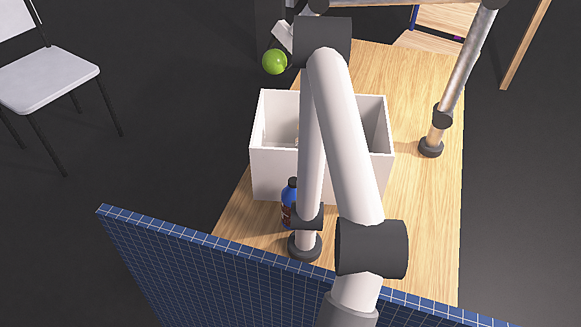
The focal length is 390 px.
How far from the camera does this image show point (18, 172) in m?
2.128

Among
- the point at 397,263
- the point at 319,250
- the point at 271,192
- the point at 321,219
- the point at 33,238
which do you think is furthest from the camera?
the point at 33,238

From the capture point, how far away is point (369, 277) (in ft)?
1.496

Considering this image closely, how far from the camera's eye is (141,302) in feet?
5.394

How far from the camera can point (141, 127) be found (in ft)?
7.827

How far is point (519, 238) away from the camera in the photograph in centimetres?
187.9

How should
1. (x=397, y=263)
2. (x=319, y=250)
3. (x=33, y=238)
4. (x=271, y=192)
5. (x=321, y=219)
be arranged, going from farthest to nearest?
(x=33, y=238) > (x=271, y=192) > (x=319, y=250) > (x=321, y=219) > (x=397, y=263)

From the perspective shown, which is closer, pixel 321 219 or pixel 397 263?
pixel 397 263

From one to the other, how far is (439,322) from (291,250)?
1.789 feet

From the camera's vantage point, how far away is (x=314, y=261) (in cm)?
104.8

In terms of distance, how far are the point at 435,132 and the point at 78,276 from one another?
5.171ft

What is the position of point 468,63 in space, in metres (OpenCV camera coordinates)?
(0.483, -0.272, 1.068)

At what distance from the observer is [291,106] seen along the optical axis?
1241mm

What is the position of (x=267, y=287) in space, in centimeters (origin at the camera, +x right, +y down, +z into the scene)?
(-3.6, 19.5, 61.9)

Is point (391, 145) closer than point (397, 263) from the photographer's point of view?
No

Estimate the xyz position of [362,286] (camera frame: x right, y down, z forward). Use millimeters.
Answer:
(83, 142, 456)

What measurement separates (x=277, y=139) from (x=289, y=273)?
82.4 cm

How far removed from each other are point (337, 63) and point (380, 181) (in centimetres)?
62.9

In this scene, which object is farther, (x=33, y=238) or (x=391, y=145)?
(x=33, y=238)

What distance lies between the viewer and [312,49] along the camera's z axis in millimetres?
525

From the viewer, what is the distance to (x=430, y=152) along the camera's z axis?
1.302m

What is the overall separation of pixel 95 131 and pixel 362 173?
2.267 m

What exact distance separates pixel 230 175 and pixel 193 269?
58.41 inches
